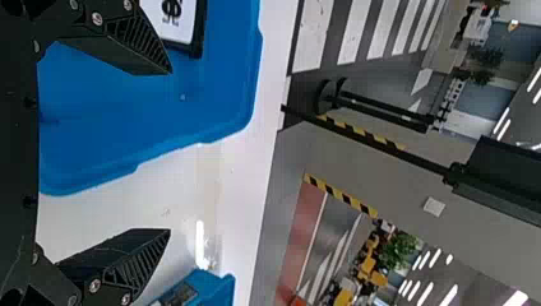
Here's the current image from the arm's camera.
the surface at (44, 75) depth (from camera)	23 cm
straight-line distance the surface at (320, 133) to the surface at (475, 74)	962 cm
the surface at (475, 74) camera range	930 cm
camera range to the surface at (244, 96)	35 cm
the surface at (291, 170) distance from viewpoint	261 cm
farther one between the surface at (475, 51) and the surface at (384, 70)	The surface at (475, 51)
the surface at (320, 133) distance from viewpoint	262 cm
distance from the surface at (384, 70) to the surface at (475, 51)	789 cm
